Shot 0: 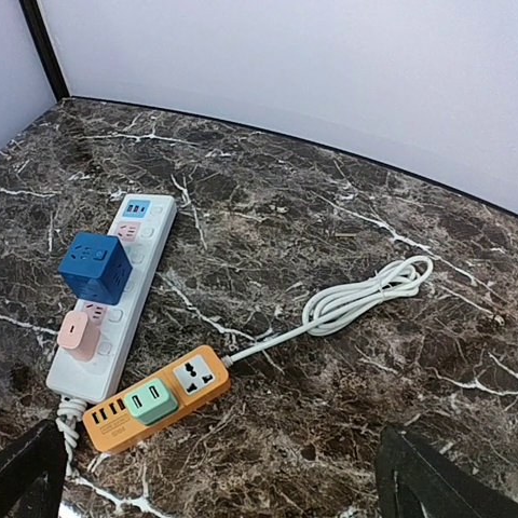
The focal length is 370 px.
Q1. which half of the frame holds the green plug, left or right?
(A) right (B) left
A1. (B)

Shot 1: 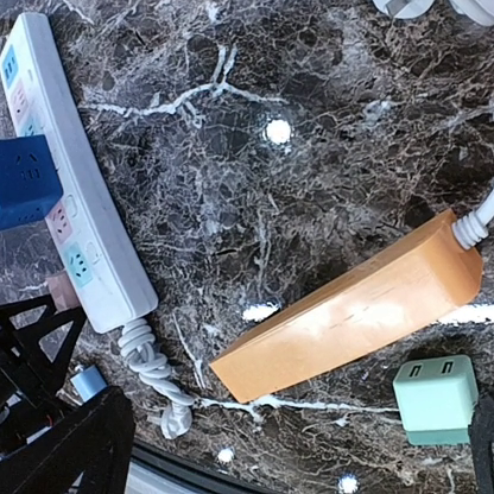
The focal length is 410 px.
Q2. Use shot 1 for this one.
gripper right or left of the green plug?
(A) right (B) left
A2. (B)

